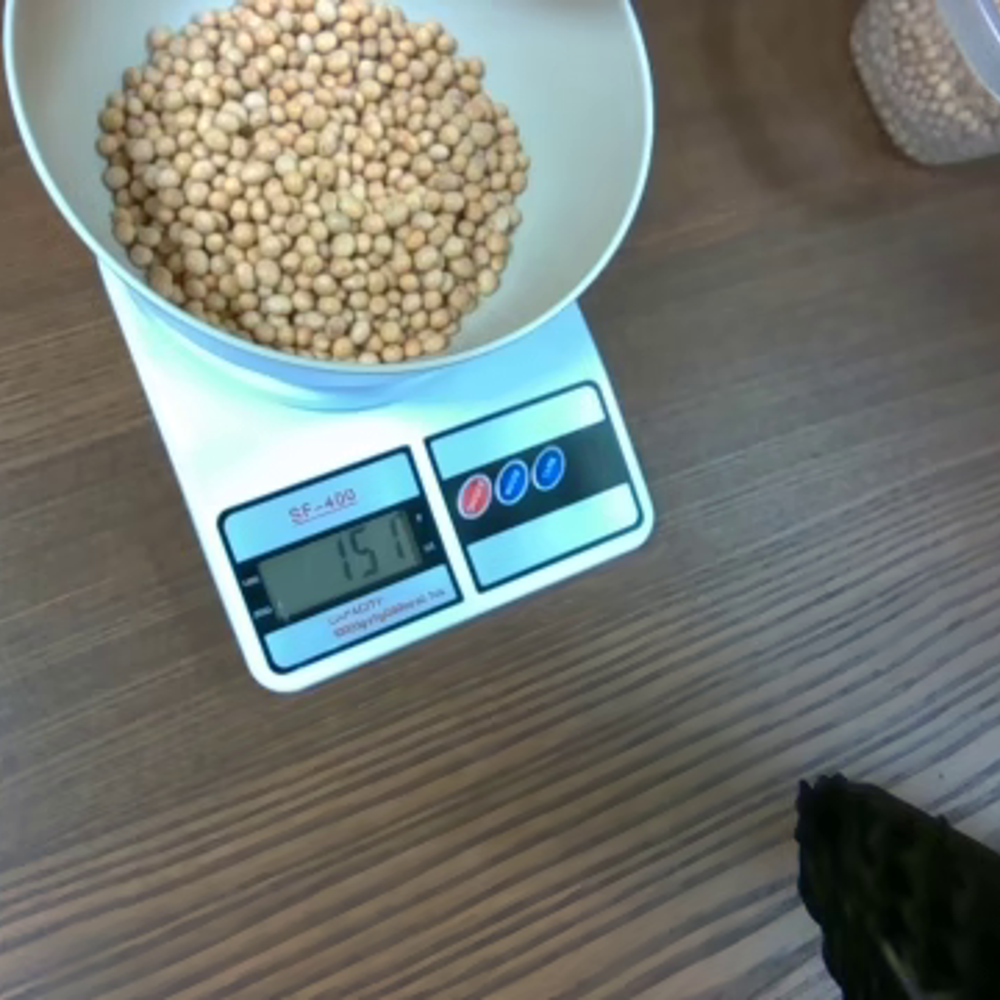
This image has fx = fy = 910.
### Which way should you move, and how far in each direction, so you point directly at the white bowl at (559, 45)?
4.7 cm right; 7.7 cm up

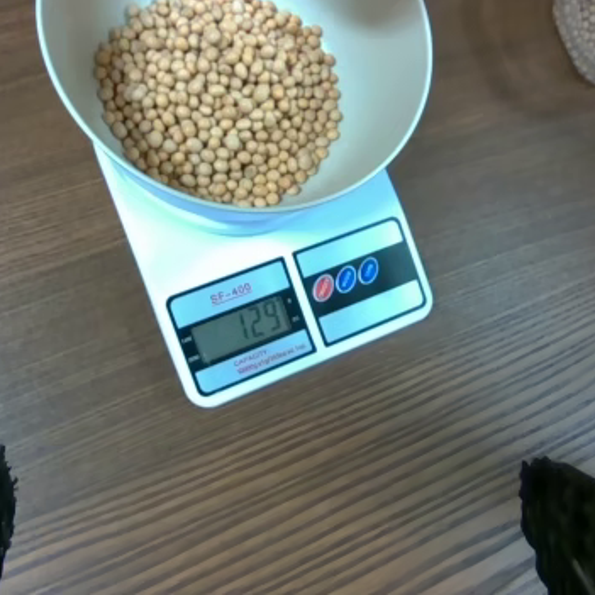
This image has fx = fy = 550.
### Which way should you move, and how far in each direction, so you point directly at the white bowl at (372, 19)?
4.5 cm right; 7.3 cm up

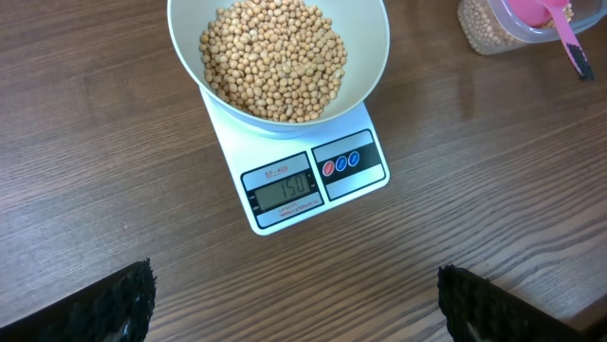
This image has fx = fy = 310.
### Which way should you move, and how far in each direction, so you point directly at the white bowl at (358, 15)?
4.9 cm right; 7.7 cm up

